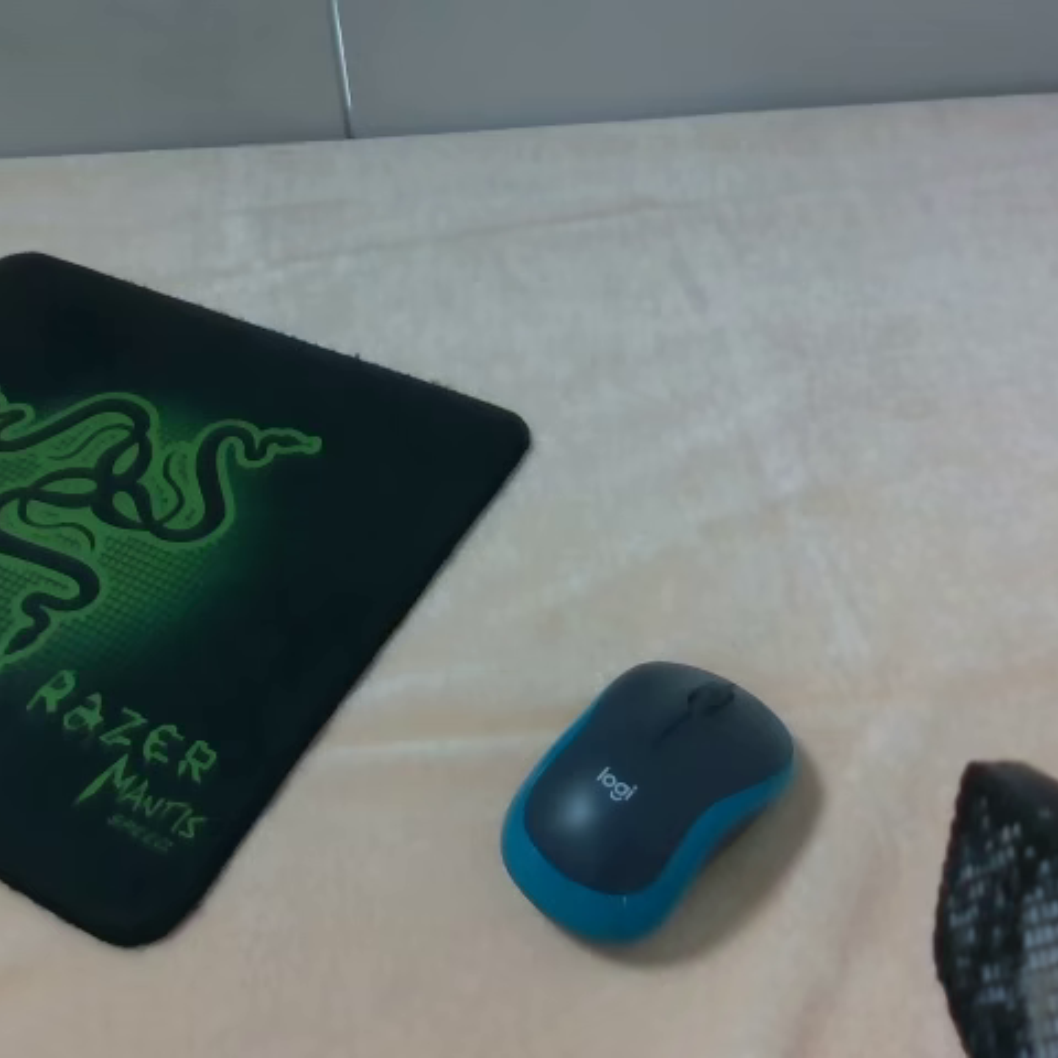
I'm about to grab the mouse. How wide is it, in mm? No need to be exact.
Around 52 mm
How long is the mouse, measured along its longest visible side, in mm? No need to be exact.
Around 91 mm
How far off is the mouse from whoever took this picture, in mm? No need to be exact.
Around 373 mm
